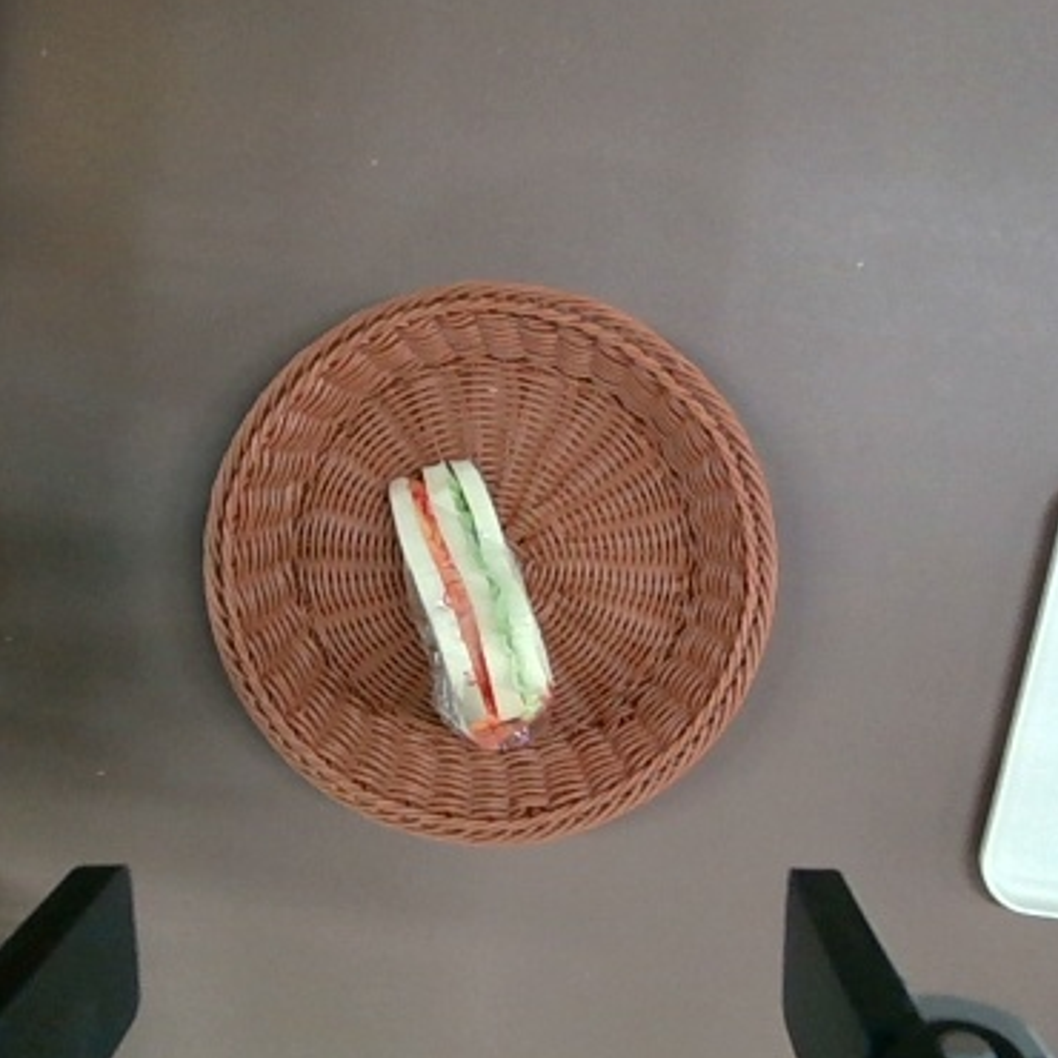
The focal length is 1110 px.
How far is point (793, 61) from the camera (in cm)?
58.7
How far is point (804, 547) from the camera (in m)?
0.625
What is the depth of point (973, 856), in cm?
65.2
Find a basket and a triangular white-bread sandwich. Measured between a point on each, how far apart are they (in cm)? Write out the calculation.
Basket: at (616, 458), depth ≈ 60.1 cm
Triangular white-bread sandwich: at (481, 636), depth ≈ 52.4 cm
Offset across the image ≈ 11.1 cm
Depth offset = 60.1 − 52.4 = 7.7 cm
Total distance = √(offset across the image² + depth offset²) = √(11.1² + 7.7²) = 13.5 cm
